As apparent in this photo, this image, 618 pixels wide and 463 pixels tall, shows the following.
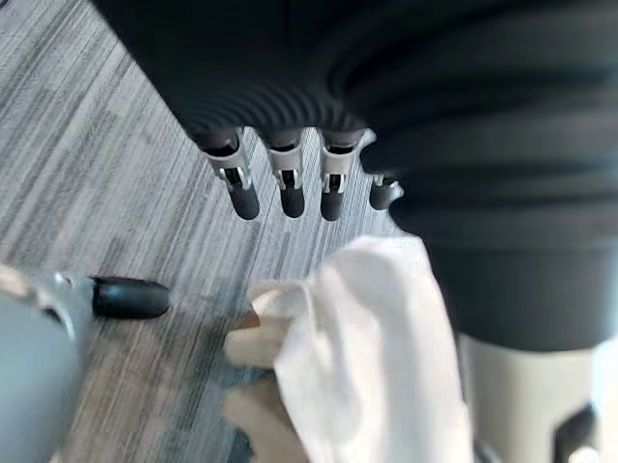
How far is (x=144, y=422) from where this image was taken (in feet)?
1.55

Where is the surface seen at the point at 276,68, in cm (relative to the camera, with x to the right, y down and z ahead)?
(-0.9, -4.0, 6.7)

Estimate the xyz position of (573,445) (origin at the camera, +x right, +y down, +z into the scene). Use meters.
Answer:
(0.058, 0.046, 0.065)

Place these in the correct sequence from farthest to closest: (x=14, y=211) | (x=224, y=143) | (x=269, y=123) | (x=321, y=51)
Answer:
(x=14, y=211) > (x=224, y=143) > (x=269, y=123) > (x=321, y=51)

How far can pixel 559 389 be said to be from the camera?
6.2 cm

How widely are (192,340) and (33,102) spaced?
489 millimetres

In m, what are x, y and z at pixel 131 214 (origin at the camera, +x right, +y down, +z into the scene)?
(-0.325, -0.046, 0.513)

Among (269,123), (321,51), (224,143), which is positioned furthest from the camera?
(224,143)

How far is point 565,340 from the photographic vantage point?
0.06m

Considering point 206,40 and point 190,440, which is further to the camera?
point 190,440

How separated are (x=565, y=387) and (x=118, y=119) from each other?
679mm

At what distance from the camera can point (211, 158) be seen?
12.7 cm

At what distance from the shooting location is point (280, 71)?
6.7 cm

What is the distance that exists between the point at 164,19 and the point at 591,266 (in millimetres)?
95

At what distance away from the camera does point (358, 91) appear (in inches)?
2.45

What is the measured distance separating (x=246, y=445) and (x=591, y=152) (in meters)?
0.63

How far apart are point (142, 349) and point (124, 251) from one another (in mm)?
169

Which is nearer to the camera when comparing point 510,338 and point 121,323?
point 510,338

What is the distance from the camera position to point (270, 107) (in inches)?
3.20

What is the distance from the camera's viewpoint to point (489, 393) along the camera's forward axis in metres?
0.07

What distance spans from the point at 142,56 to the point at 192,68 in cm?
1.1

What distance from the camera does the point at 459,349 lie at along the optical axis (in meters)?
0.08

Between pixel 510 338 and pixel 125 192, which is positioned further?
pixel 125 192
